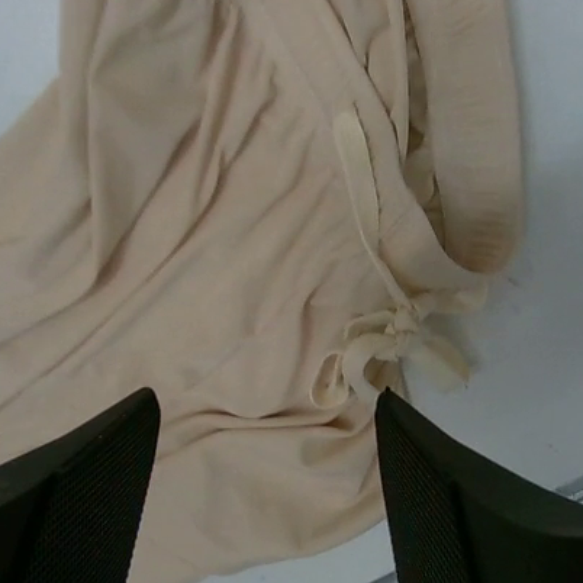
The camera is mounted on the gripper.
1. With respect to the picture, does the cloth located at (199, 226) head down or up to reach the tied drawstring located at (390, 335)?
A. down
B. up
A
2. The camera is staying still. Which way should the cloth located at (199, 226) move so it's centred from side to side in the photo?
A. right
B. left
A
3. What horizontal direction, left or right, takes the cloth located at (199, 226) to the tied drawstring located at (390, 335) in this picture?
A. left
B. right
B
